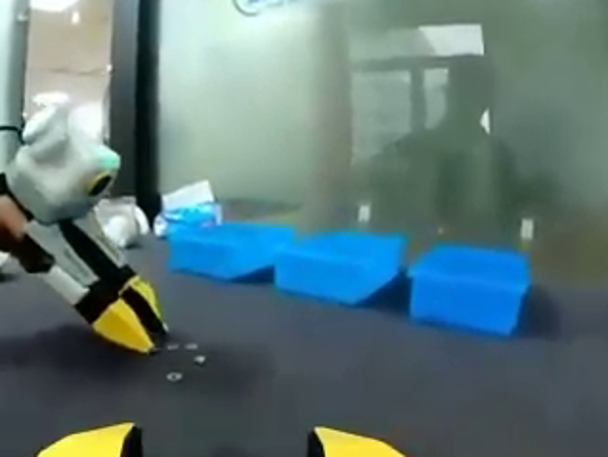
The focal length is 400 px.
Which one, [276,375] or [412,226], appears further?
[412,226]

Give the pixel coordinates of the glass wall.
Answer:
(457, 18)

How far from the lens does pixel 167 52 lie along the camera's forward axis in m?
0.93

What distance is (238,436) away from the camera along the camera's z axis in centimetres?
20.1

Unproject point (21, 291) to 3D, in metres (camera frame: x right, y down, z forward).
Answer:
(-0.348, 0.079, 0.413)

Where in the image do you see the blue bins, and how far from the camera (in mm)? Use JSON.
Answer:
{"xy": [343, 262], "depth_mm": 433}

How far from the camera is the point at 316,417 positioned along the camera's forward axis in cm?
22.6

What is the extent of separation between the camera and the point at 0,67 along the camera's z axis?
4.375ft

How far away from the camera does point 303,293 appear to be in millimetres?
466

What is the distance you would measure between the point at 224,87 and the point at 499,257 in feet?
2.18

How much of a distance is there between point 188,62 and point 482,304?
841 mm

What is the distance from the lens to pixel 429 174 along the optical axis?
65.9cm

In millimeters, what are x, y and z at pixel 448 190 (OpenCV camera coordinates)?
(242, -63, 645)

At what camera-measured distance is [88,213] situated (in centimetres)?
30.9

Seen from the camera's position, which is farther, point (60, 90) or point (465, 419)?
point (60, 90)

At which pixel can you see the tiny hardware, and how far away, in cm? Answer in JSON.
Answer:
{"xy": [176, 377], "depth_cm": 26.2}

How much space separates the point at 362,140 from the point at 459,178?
18.7 cm

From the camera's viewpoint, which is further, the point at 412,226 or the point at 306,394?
the point at 412,226

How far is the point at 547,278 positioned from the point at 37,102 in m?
1.90

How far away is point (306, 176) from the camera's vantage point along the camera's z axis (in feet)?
2.56
